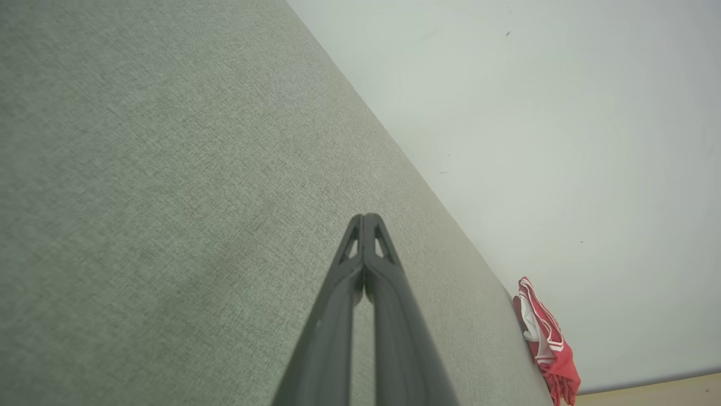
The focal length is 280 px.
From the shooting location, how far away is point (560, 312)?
2.924ft

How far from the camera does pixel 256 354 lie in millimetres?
154

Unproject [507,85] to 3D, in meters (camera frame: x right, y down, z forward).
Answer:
(0.303, -0.268, 0.551)

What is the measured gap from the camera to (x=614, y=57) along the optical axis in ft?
1.618

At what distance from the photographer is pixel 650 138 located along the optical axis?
56.3cm

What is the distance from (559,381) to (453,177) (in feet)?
1.621

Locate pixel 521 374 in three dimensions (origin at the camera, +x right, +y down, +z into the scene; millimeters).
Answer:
(280, 278, 461)

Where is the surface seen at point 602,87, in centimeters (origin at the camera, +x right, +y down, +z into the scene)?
(49.0, -25.9, 52.5)

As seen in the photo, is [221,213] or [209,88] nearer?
[221,213]

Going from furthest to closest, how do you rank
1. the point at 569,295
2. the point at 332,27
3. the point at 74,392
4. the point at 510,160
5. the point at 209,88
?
the point at 569,295
the point at 510,160
the point at 332,27
the point at 209,88
the point at 74,392

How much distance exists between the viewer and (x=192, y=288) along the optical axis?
14.3cm

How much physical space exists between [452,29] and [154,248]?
0.598 m

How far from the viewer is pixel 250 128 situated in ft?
0.719

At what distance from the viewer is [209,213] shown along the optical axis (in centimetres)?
16.3

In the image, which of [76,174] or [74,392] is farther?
[76,174]

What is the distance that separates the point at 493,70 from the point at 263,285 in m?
0.598

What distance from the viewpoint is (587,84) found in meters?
0.528

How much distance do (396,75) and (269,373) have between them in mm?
578

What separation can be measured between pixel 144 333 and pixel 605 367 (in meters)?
1.427

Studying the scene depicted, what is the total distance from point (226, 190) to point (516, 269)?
0.874 metres

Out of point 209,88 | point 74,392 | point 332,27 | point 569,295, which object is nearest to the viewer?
point 74,392

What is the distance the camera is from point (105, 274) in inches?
4.65

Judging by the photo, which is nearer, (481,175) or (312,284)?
(312,284)
